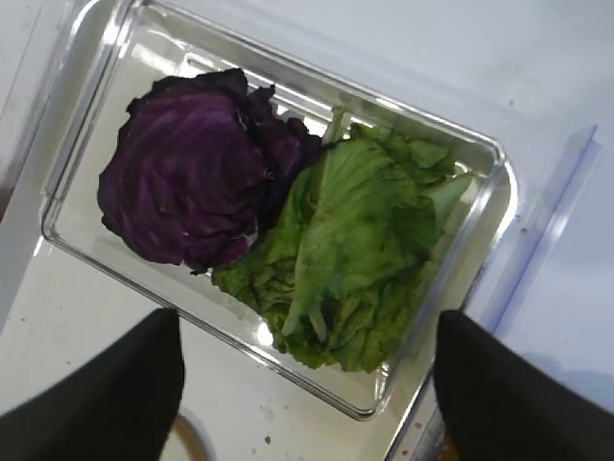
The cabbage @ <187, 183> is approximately 0.09m in width.
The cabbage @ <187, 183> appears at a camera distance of 0.23m.
